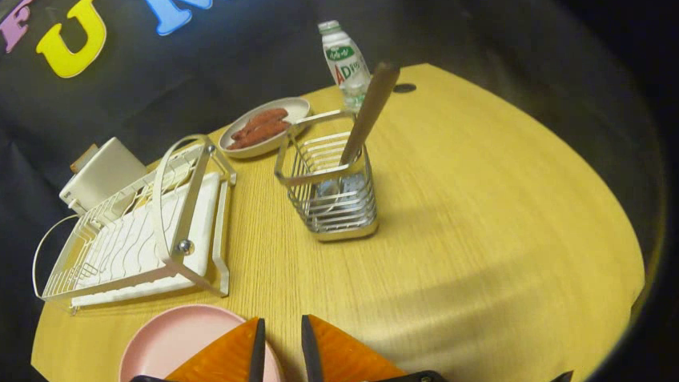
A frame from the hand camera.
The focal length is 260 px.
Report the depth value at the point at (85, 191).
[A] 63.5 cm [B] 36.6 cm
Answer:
B
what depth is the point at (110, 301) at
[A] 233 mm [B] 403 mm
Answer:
A
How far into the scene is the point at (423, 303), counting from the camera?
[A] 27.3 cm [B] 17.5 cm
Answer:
B
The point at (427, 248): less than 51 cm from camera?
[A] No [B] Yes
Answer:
B
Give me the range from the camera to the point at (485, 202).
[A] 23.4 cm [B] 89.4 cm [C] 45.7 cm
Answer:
A
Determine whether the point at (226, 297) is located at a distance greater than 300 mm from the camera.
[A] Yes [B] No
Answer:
B
